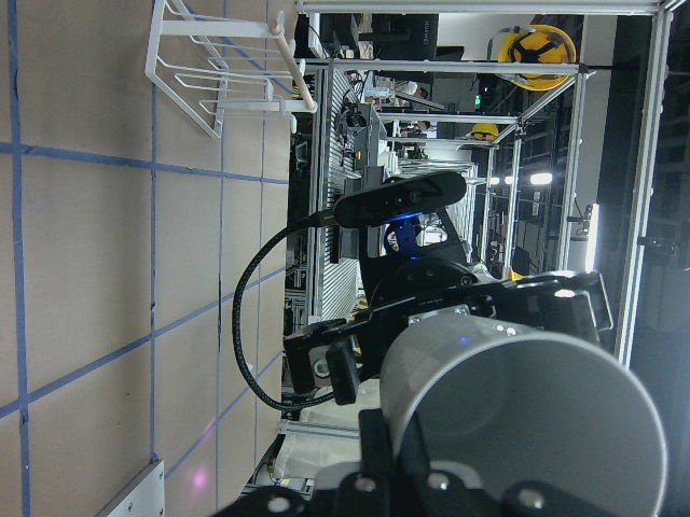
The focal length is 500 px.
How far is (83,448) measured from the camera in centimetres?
57.9

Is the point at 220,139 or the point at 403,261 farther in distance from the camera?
the point at 220,139

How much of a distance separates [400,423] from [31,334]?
0.48m

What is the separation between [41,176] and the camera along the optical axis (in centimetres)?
48.4

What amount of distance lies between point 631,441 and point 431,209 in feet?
0.55

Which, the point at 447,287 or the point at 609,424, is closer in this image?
the point at 609,424

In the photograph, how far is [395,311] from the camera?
25.2cm

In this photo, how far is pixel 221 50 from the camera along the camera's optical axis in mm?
862

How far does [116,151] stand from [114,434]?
35.7cm

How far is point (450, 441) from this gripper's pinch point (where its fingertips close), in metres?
0.06

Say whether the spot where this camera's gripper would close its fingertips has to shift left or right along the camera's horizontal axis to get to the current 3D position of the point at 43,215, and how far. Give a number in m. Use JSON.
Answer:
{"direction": "left", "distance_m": 0.312}

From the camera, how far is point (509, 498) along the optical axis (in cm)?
10.6

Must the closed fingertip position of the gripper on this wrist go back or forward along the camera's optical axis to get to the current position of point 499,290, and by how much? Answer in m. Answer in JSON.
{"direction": "forward", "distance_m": 0.085}

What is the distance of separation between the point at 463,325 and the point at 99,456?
603 millimetres

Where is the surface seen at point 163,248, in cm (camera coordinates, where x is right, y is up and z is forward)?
(-26.8, 1.8, 72.6)

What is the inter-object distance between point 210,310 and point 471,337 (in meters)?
0.82

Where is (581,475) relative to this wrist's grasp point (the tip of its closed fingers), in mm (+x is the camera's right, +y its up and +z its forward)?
(67, -16, 9)

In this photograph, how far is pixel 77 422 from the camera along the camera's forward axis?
1.845ft

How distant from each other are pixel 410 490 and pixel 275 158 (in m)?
1.18

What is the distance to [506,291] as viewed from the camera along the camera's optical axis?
24.3cm

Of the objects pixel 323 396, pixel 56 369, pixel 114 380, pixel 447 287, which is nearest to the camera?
pixel 323 396

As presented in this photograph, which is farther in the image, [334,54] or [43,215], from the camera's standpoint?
[334,54]

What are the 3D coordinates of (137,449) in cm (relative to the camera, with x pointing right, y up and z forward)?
(-29.3, -26.4, 69.6)

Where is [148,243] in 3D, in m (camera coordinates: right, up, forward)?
(-0.273, 0.023, 0.685)

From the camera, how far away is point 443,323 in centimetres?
17.9

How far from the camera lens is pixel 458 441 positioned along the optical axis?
21.0cm

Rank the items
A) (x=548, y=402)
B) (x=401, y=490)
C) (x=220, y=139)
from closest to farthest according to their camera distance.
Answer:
(x=401, y=490) < (x=548, y=402) < (x=220, y=139)
